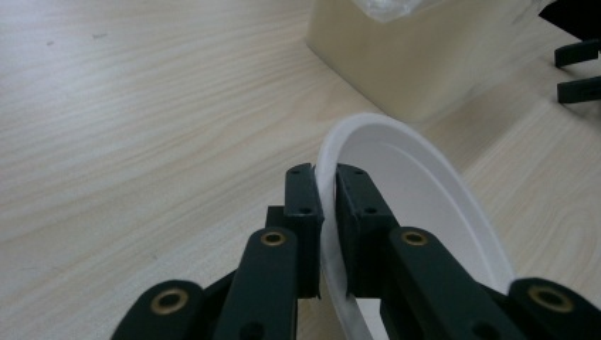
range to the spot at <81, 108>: 18.9 cm
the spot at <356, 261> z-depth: 7.9 cm
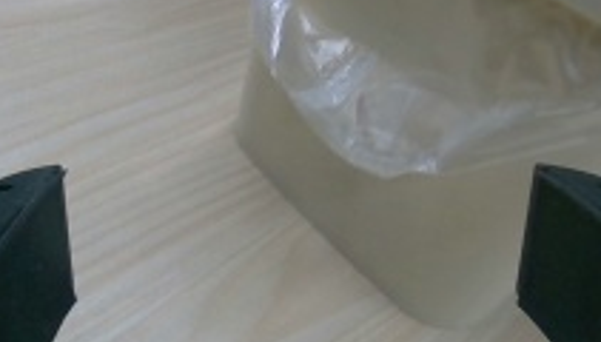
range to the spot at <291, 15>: 20.4 cm
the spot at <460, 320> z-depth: 24.1 cm
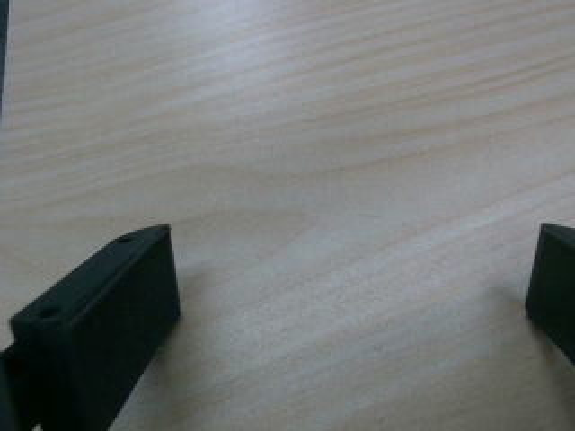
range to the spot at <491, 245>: 10.1 cm
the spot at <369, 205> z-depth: 10.9 cm
